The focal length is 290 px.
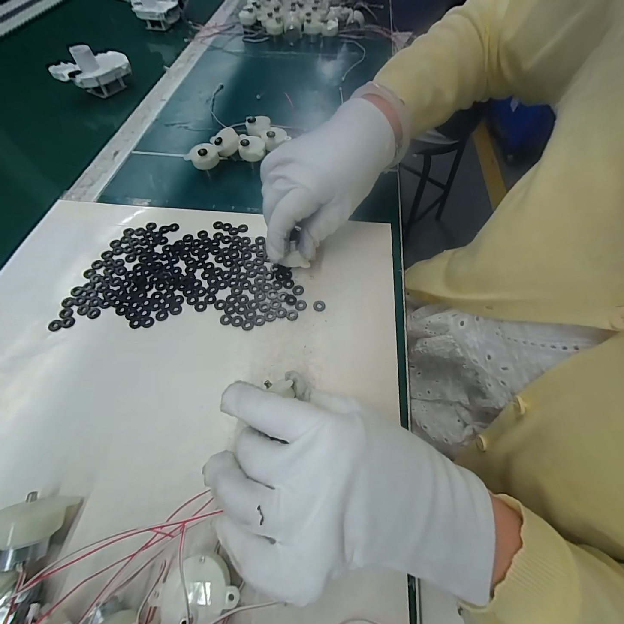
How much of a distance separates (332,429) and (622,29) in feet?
0.949

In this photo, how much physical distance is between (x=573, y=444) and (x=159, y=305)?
31.5cm

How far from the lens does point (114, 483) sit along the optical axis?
19.6 centimetres

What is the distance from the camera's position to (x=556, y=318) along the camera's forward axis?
17.6 cm

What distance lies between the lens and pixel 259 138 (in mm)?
345

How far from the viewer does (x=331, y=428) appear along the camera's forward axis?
16.0cm

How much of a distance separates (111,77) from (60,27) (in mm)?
428

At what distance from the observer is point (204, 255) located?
0.945 ft

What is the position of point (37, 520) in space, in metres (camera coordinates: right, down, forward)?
(-0.157, 0.119, 0.165)

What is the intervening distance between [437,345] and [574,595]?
16.8cm

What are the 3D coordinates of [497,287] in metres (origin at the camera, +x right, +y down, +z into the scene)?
(0.136, -0.018, 0.210)

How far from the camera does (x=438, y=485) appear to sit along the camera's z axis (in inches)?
6.04

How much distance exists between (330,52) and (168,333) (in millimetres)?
585

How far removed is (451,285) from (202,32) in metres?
0.674

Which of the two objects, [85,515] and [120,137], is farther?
[120,137]

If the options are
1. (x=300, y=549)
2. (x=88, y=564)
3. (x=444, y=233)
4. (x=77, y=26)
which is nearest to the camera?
(x=300, y=549)

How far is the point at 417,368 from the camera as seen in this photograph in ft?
1.175

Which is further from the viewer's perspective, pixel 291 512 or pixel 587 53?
pixel 587 53

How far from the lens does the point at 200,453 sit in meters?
0.204

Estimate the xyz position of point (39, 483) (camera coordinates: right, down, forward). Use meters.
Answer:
(-0.183, 0.115, 0.193)

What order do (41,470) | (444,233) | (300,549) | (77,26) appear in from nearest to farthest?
(300,549)
(41,470)
(77,26)
(444,233)

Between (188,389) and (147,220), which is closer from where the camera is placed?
(188,389)

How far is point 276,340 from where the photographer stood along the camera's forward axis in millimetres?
246
